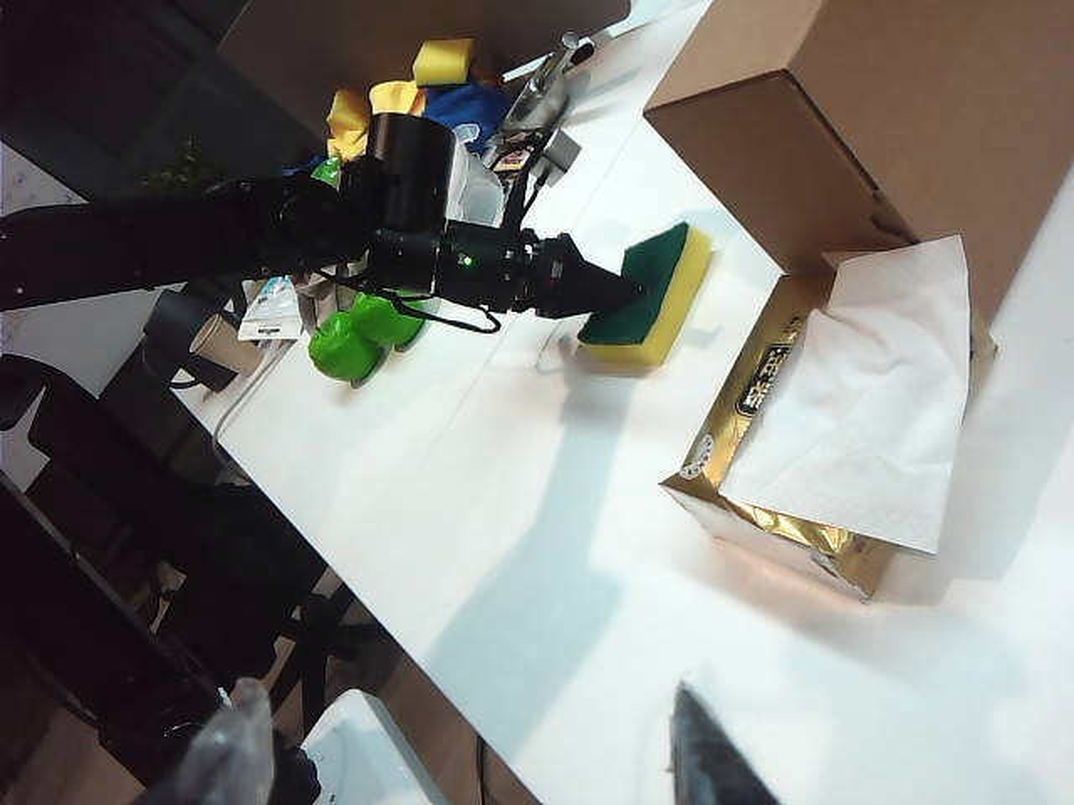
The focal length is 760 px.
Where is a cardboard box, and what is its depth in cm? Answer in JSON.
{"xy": [848, 124], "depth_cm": 29.5}
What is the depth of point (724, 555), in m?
0.401
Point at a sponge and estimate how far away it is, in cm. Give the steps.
Location: (668, 264)
Opposite edges: (613, 361), (690, 227)
Apparent size = √((690 − 613)² + (361 − 227)²) = 155 px
Physical size ≈ 10.9 cm
Distance from the camera = focal length × physical size ÷ apparent size = 760 × 10.9 ÷ 155 = 53.4 cm
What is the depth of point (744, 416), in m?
0.354
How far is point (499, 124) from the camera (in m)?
1.013
